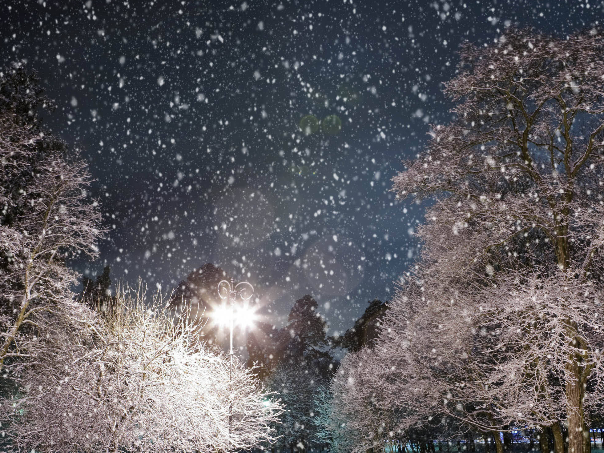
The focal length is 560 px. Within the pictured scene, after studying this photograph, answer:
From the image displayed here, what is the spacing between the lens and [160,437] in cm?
1624

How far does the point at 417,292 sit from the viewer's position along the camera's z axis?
89.6 feet

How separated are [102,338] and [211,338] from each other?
2869 cm

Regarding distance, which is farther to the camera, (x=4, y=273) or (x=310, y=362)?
(x=310, y=362)

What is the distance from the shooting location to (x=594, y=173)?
19.7 metres

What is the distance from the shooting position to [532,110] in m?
18.5

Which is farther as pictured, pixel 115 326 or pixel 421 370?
pixel 421 370

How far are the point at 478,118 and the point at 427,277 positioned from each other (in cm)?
719

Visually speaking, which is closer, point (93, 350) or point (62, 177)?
point (93, 350)

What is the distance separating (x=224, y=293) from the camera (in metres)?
19.8

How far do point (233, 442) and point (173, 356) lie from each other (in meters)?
3.96

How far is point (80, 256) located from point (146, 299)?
11.4 ft

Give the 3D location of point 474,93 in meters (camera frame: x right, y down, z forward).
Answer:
(5.45, -4.21, 18.17)

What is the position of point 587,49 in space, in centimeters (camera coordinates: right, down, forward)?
(780, -483, 1577)

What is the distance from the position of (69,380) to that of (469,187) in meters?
14.2

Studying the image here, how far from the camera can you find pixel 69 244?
19431 mm

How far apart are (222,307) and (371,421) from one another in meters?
16.0

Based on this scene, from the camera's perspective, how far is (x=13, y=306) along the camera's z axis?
840 inches

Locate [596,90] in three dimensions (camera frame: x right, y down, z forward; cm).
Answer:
(825, -380, 1620)

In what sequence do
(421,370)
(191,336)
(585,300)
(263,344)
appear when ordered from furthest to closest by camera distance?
(263,344) > (421,370) > (191,336) > (585,300)

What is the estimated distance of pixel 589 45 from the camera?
1573 cm

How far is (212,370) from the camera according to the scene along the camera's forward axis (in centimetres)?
1813

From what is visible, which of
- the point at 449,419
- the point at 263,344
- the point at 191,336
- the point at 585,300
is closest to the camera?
the point at 585,300
